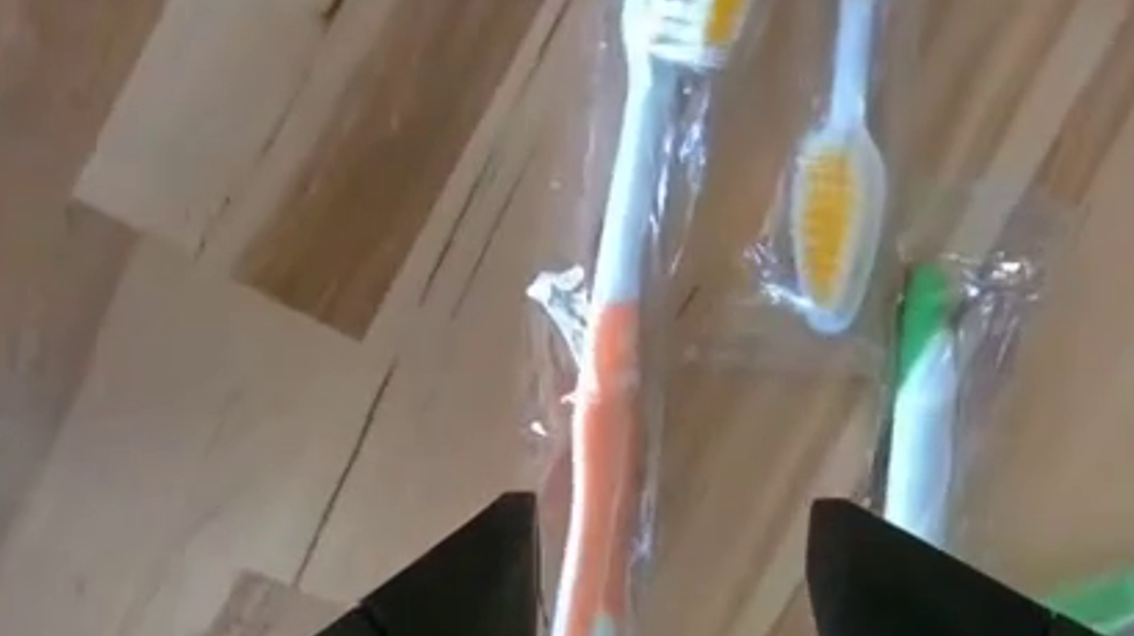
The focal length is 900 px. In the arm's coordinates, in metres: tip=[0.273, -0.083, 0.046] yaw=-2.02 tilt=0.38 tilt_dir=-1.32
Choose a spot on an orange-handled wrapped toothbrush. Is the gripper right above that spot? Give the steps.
Orange-handled wrapped toothbrush: at (598, 443)
Going straight down, the gripper lands at: (592, 489)
Offset right in the picture ≈ 0.001 m
Offset up in the picture ≈ 0.007 m
Picture right, in the arm's axes = (cos(yaw), sin(yaw)) = (cos(-2.02), sin(-2.02)) = (-0.434, -0.901)
Picture up, in the arm's axes = (-sin(yaw), cos(yaw)) = (0.901, -0.434)
Move = offset right × picture right + offset up × picture up = 0.001 × (-0.434, -0.901) + 0.007 × (0.901, -0.434) = (0.006, -0.004) m
Goal = tip + move = (0.273, -0.083) + (0.006, -0.004) = (0.279, -0.087) m
Distance to move = √(0.006² + (-0.004)²) = 0.007 m
Lined up (within 0.02 m)? 0.007 < 0.02, so yes
